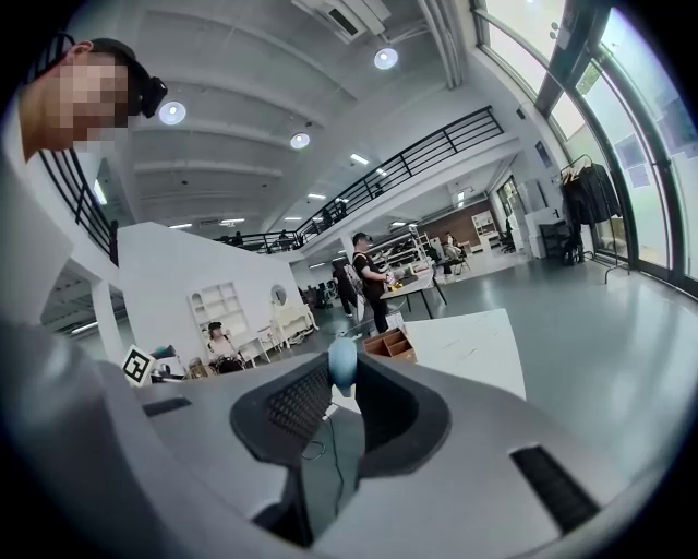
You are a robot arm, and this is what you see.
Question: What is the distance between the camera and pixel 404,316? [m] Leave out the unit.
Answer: 3.08

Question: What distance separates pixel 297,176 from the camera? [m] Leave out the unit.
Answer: 6.09

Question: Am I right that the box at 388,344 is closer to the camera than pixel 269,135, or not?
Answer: yes

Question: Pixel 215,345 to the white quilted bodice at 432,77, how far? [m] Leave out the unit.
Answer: white quilted bodice not found

